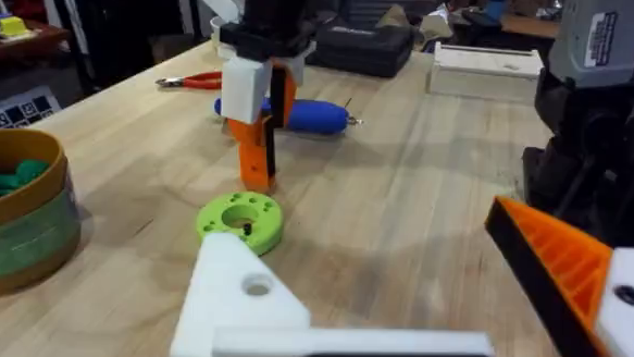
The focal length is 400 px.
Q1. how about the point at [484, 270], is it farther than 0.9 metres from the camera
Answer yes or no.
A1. no

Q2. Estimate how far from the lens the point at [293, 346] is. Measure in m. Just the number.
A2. 0.098

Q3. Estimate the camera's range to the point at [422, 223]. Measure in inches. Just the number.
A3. 17.1

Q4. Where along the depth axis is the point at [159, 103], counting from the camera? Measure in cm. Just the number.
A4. 66.6

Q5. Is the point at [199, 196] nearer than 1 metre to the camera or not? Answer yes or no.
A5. yes

